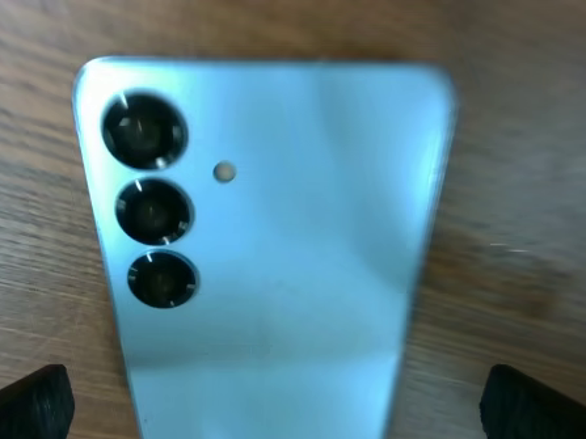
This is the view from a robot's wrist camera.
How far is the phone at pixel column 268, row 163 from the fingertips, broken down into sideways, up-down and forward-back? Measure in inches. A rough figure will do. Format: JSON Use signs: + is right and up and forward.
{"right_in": 0, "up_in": 2, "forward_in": 0}

